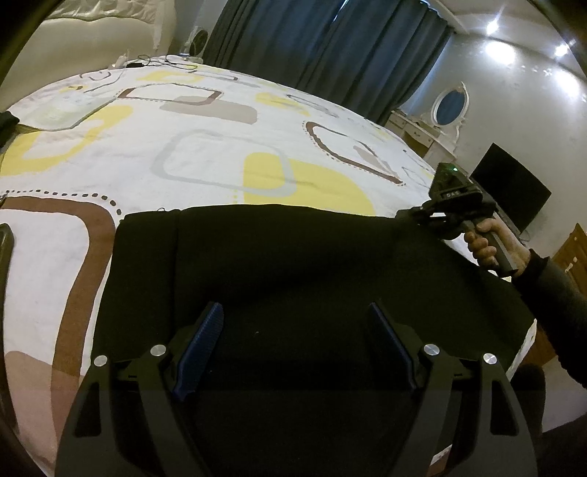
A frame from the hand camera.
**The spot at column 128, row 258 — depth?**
9.6 centimeters

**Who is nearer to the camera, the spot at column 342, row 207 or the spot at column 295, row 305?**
The spot at column 295, row 305

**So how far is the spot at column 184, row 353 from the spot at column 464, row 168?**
294.1 centimeters

